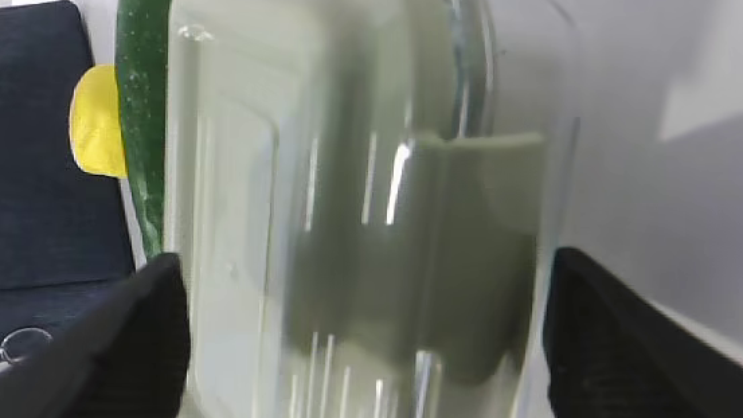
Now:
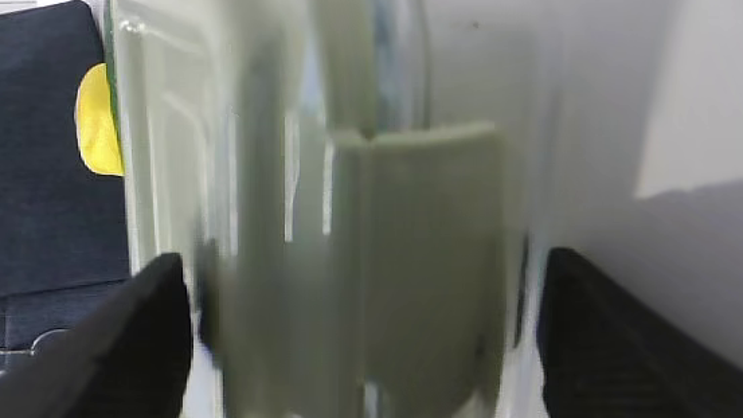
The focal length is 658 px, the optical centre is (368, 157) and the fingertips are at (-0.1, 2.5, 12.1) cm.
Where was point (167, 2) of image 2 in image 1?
[239, 14]
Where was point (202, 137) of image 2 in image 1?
[268, 137]
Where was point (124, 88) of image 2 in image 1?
[175, 90]
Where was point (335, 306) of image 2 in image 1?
[407, 274]
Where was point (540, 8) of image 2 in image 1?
[571, 41]
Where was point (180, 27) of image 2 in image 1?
[252, 38]
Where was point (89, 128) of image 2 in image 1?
[84, 127]
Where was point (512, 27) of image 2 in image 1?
[536, 55]
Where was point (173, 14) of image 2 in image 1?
[246, 25]
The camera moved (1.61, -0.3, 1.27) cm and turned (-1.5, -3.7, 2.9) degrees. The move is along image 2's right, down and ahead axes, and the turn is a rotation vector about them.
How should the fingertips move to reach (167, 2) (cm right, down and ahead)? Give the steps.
In image 1: (239, 14)
Lens distortion: small
Without the rotation = (239, 14) rotated by (1.5, 3.7, -2.9) degrees = (275, 3)
Shift in x = 275 - 167 = 108 px
Pixels from centre = 275 - 368 = -93 px
Depth = (focal length * move right - pixels from centre * move ahead) / shift = (658 * 1.61 - (-93) * 1.27) / 108 = (1059.38 - (-118.11)) / 108 = 1177.49 / 108 = 10.9 cm
Right of the camera = (x - centre x) * depth / focal length = (167 - 368) * 10.9 / 658 = -3.3 cm
Down from the camera = (y - centre y) * depth / focal length = (2 - 157) * 10.9 / 658 = -2.6 cm
From the fingertips = (right, down, depth) - fingertips = (-3.3, -2.6, 10.9) - (-0.1, 2.5, 12.1) = (-3.2, -5.1, -1.2) cm
If I closed now, would that point be between the fingertips? no
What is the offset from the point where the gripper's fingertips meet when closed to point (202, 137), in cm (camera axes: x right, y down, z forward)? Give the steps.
In image 1: (268, 137)
Lens distortion: small
Without the rotation = (268, 137) rotated by (1.5, 3.7, -2.9) degrees = (310, 124)
Shift in x = 310 - 202 = 108 px
Pixels from centre = 310 - 368 = -58 px
Depth = (focal length * move right - pixels from centre * move ahead) / shift = (658 * 1.61 - (-58) * 1.27) / 108 = (1059.38 - (-73.66)) / 108 = 1133.04 / 108 = 10.5 cm
Right of the camera = (x - centre x) * depth / focal length = (202 - 368) * 10.5 / 658 = -2.6 cm
Down from the camera = (y - centre y) * depth / focal length = (137 - 157) * 10.5 / 658 = -0.3 cm
From the fingertips = (right, down, depth) - fingertips = (-2.6, -0.3, 10.5) - (-0.1, 2.5, 12.1) = (-2.5, -2.8, -1.6) cm
If I closed now, would that point be between the fingertips? no
